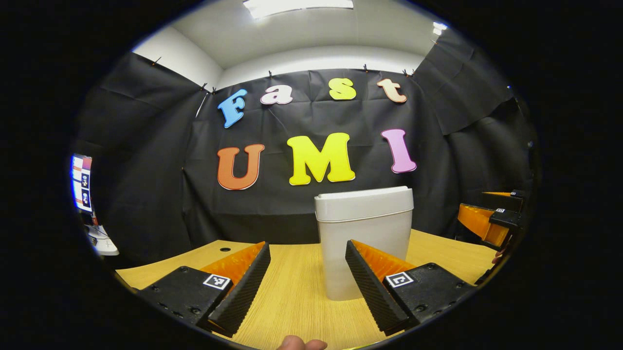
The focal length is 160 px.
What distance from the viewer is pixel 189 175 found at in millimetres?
711

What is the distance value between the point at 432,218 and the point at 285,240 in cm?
81.8

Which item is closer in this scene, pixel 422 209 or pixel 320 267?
pixel 320 267

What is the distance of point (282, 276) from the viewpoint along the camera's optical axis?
0.357 meters

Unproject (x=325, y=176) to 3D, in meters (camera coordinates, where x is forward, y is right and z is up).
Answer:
(0.773, 0.079, 0.016)

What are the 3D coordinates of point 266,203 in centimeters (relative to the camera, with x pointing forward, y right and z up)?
(73.7, -21.2, -13.7)

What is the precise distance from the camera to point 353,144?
2.609 feet

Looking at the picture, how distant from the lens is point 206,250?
0.481 m

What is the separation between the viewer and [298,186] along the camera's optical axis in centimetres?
76.1

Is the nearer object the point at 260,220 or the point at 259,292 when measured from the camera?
the point at 259,292

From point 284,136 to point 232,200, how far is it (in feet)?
1.568

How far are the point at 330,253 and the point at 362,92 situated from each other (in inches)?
43.95

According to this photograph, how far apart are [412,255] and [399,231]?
307 millimetres

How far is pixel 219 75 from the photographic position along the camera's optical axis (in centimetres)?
102.4

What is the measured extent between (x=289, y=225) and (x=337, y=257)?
1.707 feet

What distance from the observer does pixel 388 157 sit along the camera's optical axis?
0.752m

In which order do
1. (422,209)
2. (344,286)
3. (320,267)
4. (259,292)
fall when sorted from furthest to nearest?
(422,209)
(320,267)
(259,292)
(344,286)

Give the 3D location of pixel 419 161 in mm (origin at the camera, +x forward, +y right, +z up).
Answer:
(731, 635, 114)

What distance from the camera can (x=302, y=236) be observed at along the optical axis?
2.297 ft

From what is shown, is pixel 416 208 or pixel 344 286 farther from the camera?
pixel 416 208

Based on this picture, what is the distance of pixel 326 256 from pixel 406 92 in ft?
4.031

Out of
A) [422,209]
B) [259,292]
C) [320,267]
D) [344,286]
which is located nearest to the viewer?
[344,286]

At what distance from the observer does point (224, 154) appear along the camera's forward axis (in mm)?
799
